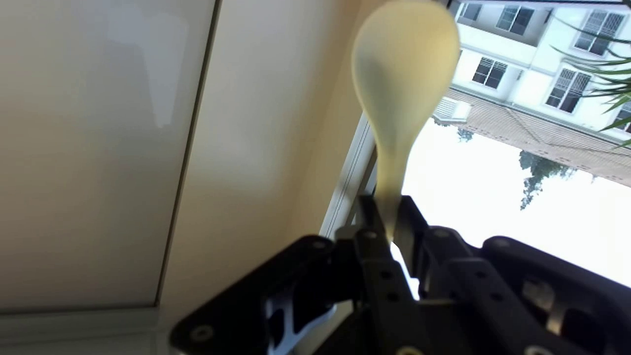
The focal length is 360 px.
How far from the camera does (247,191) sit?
70.50 inches

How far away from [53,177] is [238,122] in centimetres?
76.6

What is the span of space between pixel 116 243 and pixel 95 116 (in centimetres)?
61.0

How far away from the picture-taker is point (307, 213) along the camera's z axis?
70.43 inches

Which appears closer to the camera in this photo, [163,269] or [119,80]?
[119,80]

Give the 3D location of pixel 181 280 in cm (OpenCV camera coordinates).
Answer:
(-71.7, 53.3, 189.0)

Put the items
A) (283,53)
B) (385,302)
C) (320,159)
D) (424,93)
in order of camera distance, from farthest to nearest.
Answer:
(320,159), (283,53), (424,93), (385,302)

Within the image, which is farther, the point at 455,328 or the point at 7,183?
the point at 7,183

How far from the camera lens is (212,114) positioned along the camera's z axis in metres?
1.587

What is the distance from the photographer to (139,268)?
5.850 ft

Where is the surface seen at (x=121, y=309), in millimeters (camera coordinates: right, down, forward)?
(-997, 661, 1832)

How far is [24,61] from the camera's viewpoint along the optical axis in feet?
4.133

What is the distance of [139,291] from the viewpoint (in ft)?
6.067

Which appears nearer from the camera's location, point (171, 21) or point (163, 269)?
point (171, 21)

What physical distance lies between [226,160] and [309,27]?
71.0cm

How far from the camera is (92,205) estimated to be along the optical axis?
1561mm

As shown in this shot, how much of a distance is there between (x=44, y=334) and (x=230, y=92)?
144.1 centimetres

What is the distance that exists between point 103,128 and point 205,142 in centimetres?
39.8

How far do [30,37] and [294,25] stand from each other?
0.960 m

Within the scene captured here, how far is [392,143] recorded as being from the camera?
0.151 m

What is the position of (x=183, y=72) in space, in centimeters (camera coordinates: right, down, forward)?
(-55.1, -43.5, 148.0)

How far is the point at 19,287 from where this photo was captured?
160.0 cm

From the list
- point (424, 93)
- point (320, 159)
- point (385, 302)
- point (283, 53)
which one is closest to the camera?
point (385, 302)
